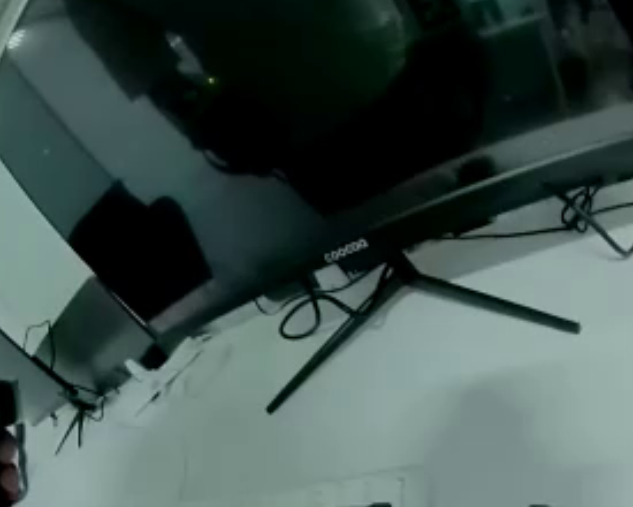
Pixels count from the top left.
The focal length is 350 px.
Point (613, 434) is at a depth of 13 centimetres.
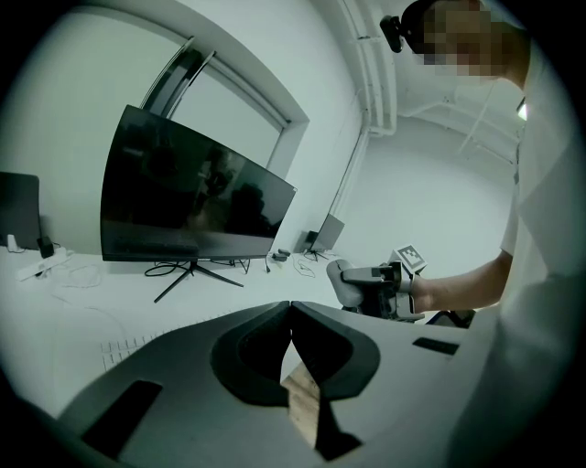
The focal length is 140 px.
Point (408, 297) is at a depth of 21 centimetres.
